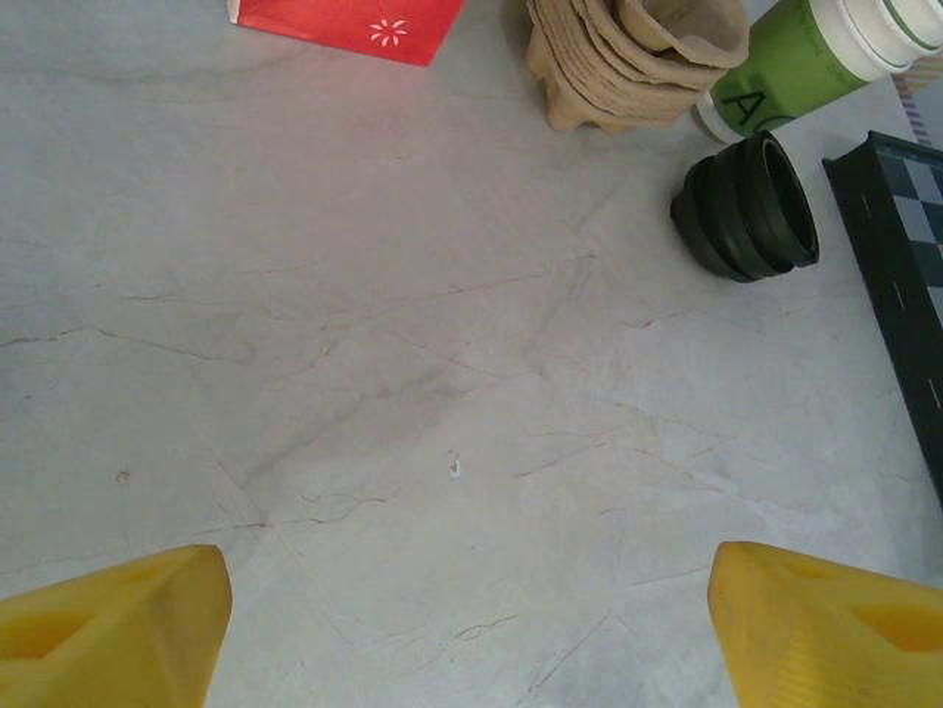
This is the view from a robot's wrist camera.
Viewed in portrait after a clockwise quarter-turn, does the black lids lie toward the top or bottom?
bottom

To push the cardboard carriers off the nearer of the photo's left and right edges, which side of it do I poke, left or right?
left

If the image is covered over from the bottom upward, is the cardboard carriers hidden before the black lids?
no

